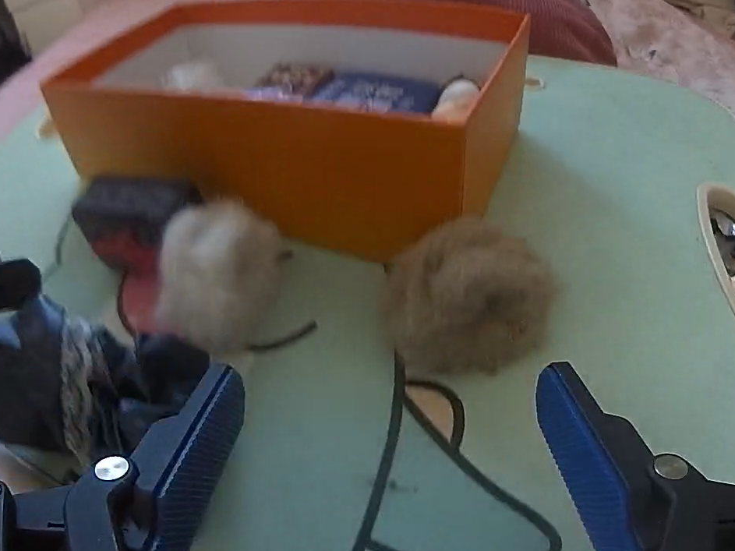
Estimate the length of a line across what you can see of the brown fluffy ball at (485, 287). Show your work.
Actual size ~ 5.3 cm
Edges: (392, 344), (539, 256)
Apparent size = sqrt((539 - 392)**2 + (344 - 256)**2) = 171 px
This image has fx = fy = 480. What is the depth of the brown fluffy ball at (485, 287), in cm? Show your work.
Depth = focal length * actual size / apparent size = 480 * 5.3 / 171 = 14.9 cm
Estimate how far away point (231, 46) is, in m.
0.296
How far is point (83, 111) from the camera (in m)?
0.203
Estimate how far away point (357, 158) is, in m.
0.156
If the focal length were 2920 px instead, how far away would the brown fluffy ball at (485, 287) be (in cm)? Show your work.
Depth = focal length * actual size / apparent size = 2920 * 5.3 / 171 = 90.5 cm
